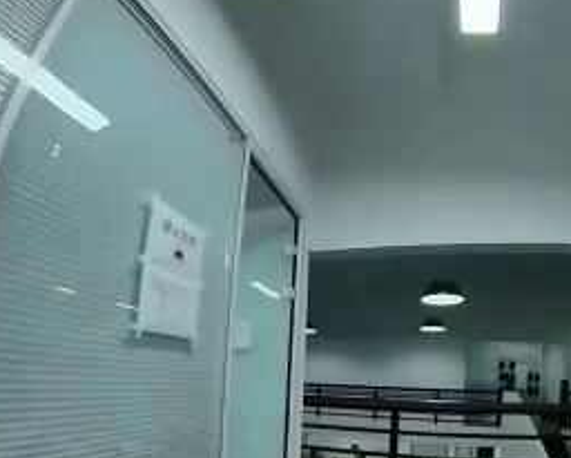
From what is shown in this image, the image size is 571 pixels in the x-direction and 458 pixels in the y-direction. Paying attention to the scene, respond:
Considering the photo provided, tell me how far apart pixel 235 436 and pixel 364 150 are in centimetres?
238.9

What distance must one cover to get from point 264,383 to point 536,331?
6241 mm

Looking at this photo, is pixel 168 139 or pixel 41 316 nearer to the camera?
pixel 41 316

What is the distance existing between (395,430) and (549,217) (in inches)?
75.31

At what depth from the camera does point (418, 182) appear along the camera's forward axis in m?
2.605

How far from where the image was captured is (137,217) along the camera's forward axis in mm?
1081

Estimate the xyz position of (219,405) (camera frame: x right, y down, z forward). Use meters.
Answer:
(-0.295, 0.738, 1.289)

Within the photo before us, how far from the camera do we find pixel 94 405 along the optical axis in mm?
774

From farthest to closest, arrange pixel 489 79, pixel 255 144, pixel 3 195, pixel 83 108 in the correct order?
pixel 489 79 → pixel 255 144 → pixel 83 108 → pixel 3 195

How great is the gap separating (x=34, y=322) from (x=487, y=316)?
267.43 inches

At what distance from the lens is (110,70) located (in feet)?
3.465

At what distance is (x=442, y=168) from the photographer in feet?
8.440

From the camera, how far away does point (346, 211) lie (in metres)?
2.722

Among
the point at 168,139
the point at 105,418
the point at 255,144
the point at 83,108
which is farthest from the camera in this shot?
the point at 255,144

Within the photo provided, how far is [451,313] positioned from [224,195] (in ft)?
18.348

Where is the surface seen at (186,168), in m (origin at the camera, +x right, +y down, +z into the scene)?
(-0.387, -0.248, 1.368)

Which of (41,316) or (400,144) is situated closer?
(41,316)

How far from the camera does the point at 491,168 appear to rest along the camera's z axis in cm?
243.0

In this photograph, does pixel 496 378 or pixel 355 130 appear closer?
pixel 355 130

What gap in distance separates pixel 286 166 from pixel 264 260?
0.727 metres

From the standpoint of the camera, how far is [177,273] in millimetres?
1205

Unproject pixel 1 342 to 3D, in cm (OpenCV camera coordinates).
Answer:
(-64.0, 20.1, 60.0)

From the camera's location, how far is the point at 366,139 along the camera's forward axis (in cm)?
290.4
